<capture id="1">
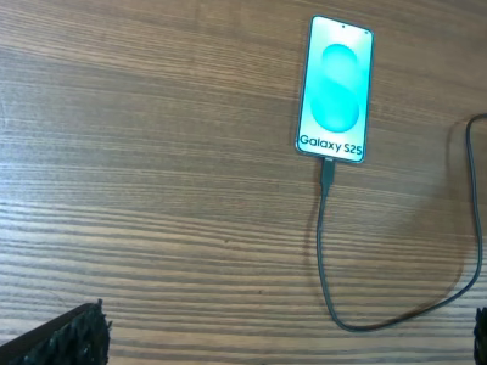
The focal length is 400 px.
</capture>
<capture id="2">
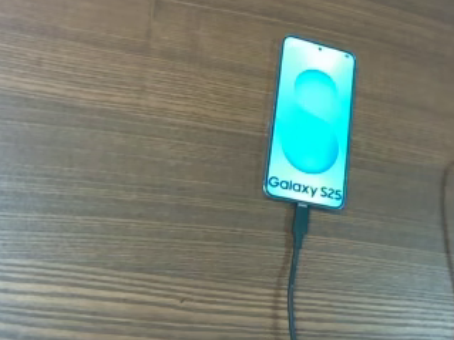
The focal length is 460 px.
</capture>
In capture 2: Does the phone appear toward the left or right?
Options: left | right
right
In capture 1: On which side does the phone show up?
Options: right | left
right
